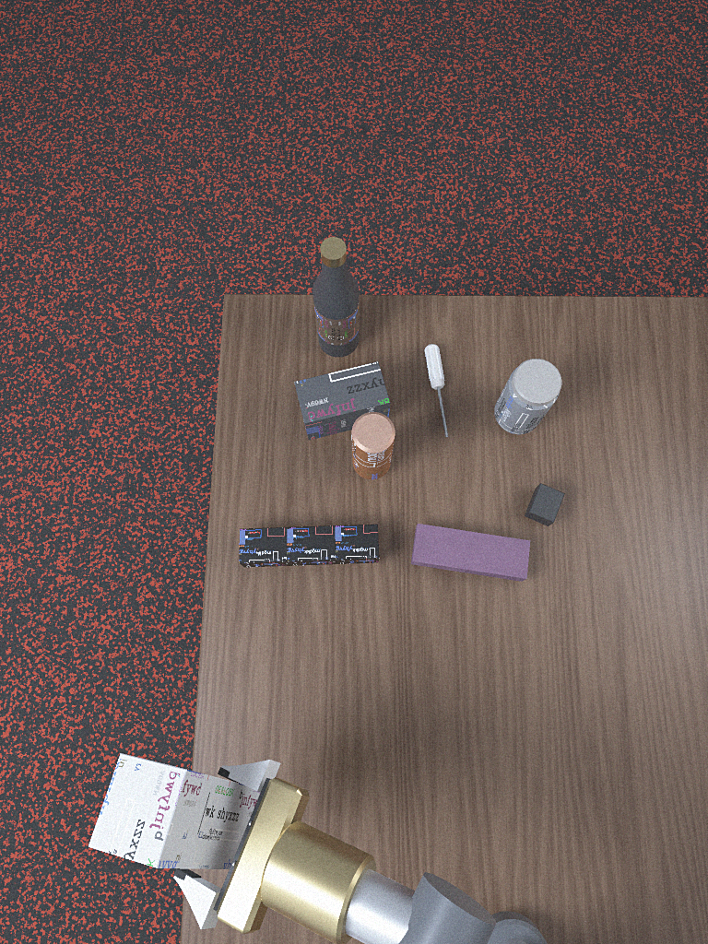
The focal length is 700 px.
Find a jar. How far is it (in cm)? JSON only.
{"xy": [527, 395], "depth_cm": 87.1}
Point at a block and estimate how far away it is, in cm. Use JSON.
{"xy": [471, 552], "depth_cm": 91.2}
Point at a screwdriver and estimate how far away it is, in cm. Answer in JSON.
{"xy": [436, 375], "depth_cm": 99.0}
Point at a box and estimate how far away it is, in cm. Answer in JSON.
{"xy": [172, 816], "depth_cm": 55.9}
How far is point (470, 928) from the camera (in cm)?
52.4
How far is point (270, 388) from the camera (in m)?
1.008
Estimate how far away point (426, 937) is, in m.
0.526
